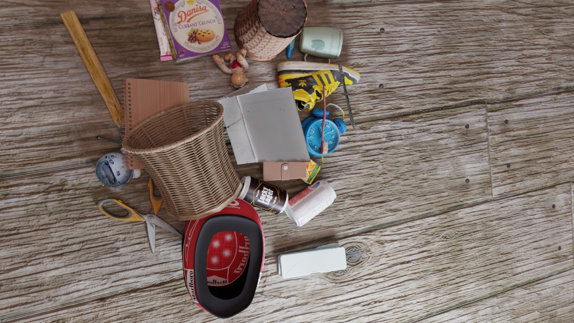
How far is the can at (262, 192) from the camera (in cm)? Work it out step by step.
Endpoints: (241, 182), (288, 200)
Actual size ≈ 13.5 cm
Apparent size = √((288 - 241)² + (200 - 182)²) = 50 px
Focal length ≈ 410 px
Distance = focal length × actual size / apparent size = 410 × 13.5 / 50 = 110.7 cm
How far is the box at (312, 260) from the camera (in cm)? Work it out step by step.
Endpoints: (277, 267), (346, 255)
Actual size ≈ 19.7 cm
Apparent size = √((346 - 277)² + (267 - 255)²) = 70 px
Distance = focal length × actual size / apparent size = 410 × 19.7 / 70 = 115.4 cm
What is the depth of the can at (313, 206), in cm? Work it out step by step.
Endpoints: (289, 218), (331, 186)
Actual size ≈ 14.6 cm
Apparent size = √((331 - 289)² + (218 - 186)²) = 53 px
Distance = focal length × actual size / apparent size = 410 × 14.6 / 53 = 112.9 cm
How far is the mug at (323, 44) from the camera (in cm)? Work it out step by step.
Endpoints: (299, 42), (342, 42)
Actual size ≈ 11.6 cm
Apparent size = 342 - 299 = 43 px
Distance = focal length × actual size / apparent size = 410 × 11.6 / 43 = 110.6 cm
